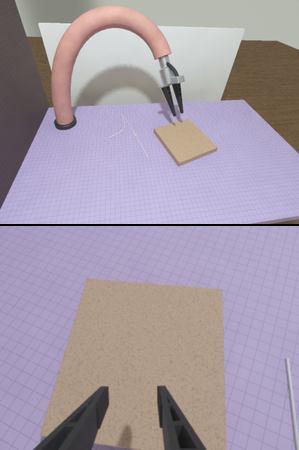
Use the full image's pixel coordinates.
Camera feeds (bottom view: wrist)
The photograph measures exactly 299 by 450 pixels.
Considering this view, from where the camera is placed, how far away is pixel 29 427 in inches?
8.79

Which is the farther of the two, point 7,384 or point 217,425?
point 7,384

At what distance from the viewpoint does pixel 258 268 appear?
0.301 metres

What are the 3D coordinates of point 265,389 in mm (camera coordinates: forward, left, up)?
(231, -134, -60)

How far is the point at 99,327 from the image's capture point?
24.3 centimetres

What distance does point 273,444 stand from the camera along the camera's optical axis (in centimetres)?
21.0

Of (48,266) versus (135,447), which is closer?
(135,447)

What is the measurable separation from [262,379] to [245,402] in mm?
37

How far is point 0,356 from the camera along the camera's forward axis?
10.13 inches

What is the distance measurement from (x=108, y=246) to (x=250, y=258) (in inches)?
8.90

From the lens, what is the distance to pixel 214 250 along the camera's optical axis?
1.039 feet

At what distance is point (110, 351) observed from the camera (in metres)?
0.231

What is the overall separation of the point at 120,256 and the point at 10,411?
0.261 metres

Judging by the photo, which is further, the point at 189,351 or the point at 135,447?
the point at 189,351

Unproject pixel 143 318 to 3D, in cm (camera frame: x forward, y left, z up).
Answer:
(24.6, 0.7, 2.4)

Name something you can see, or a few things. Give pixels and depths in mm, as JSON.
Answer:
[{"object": "box", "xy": [142, 357], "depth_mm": 226}]

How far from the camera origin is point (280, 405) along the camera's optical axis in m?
0.224

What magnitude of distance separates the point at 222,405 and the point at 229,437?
41 millimetres
